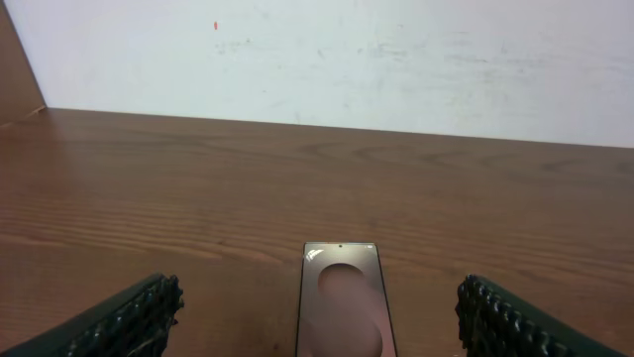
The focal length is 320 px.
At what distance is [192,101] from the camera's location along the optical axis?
0.610m

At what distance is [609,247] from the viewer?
35.7 centimetres

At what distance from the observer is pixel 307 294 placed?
0.288 metres

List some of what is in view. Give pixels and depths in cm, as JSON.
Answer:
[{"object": "white wall", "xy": [347, 59], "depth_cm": 55.5}]

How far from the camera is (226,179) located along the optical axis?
438 mm

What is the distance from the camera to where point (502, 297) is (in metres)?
0.077

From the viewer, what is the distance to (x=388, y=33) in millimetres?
529

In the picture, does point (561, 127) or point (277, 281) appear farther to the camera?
point (561, 127)

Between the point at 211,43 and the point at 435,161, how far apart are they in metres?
0.425

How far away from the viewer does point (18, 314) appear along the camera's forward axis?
0.843ft

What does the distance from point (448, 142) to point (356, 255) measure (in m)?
0.336

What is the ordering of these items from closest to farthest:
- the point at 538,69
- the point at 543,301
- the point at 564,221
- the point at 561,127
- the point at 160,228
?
the point at 543,301
the point at 160,228
the point at 564,221
the point at 538,69
the point at 561,127

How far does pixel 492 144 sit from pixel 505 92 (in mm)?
95

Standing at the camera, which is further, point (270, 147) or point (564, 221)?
point (270, 147)

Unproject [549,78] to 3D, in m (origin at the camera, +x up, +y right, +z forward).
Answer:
(0.174, 0.401, 0.556)

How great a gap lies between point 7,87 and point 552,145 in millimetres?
977

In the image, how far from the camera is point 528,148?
0.566 m

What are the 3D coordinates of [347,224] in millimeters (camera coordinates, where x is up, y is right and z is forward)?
(-53, 32, 372)
